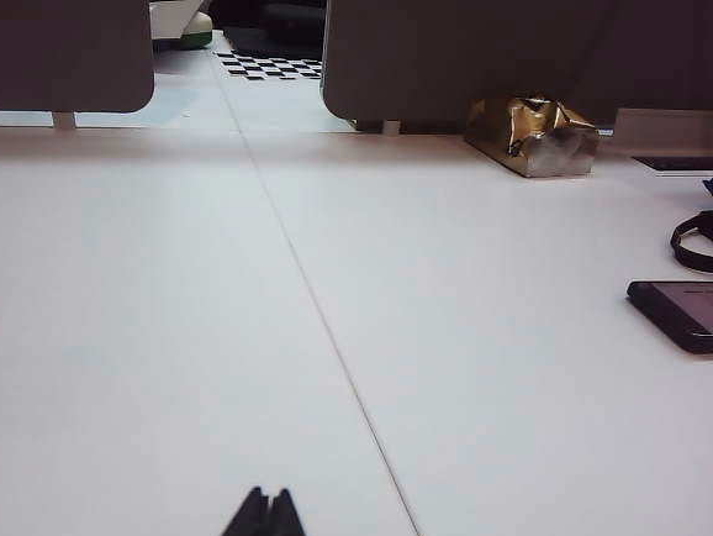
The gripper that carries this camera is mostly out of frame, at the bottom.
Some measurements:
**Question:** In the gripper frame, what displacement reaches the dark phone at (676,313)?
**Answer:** Right by 25.4 cm, then down by 14.0 cm, then forward by 28.0 cm

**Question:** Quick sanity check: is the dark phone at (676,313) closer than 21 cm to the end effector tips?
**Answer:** No

